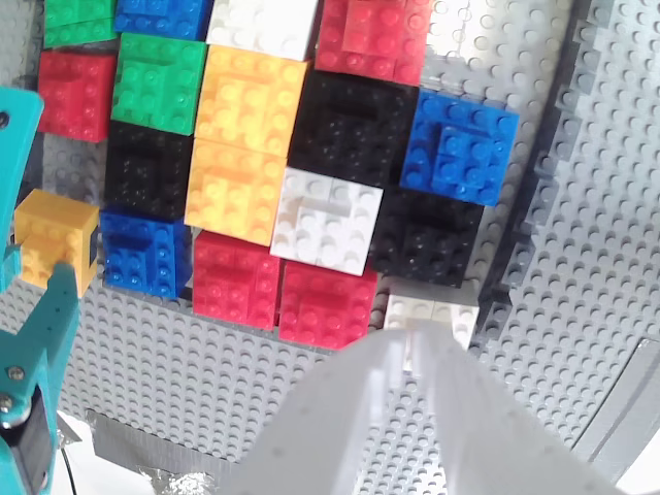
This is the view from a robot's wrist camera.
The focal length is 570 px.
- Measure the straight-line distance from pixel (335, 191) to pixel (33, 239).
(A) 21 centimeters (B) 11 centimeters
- B
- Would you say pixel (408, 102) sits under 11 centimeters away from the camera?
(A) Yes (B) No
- B
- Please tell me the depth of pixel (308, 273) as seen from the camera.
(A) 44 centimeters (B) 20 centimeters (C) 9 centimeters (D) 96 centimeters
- B
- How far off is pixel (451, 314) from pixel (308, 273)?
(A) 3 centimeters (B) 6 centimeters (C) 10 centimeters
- B
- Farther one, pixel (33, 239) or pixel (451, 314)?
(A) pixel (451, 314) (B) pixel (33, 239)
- A
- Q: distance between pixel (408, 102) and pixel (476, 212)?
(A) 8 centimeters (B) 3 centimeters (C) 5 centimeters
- C
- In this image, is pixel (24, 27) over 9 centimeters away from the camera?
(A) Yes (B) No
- A
